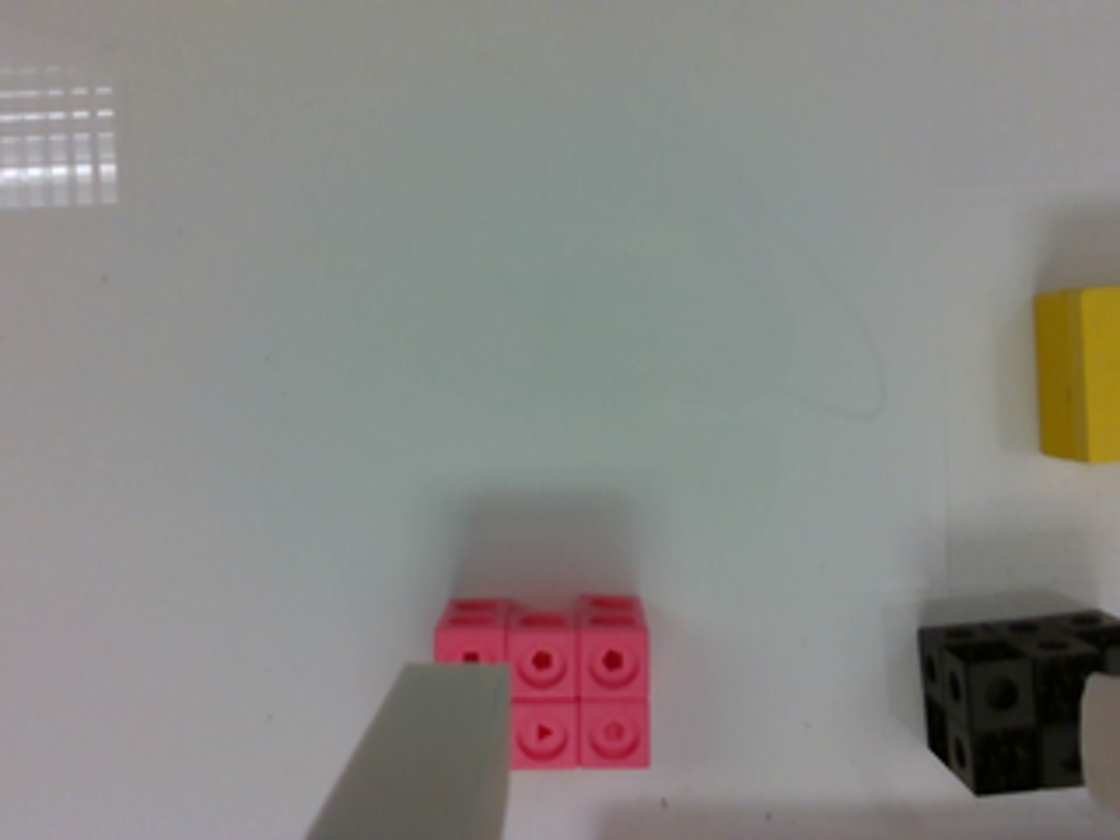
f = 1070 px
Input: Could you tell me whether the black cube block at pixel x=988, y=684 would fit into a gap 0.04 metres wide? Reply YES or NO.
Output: YES
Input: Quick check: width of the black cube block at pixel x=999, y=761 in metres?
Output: 0.017 metres
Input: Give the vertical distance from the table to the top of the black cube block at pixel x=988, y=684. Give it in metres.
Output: 0.038 metres
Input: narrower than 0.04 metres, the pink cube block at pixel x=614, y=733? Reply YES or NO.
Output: YES
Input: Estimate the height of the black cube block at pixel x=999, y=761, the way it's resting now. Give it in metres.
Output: 0.037 metres
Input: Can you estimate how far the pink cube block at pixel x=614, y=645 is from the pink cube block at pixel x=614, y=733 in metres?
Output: 0.024 metres
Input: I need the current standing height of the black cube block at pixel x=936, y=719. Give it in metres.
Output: 0.016 metres
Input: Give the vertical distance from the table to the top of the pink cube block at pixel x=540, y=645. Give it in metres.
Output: 0.037 metres
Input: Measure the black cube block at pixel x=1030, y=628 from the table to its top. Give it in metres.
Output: 0.019 metres
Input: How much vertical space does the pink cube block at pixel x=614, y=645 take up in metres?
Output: 0.038 metres
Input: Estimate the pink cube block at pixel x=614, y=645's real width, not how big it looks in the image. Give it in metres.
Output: 0.019 metres
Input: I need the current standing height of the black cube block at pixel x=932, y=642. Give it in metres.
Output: 0.018 metres
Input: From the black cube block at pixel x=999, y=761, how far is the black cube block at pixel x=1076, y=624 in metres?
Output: 0.051 metres
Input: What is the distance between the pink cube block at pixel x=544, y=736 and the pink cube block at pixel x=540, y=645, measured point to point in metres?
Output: 0.025 metres
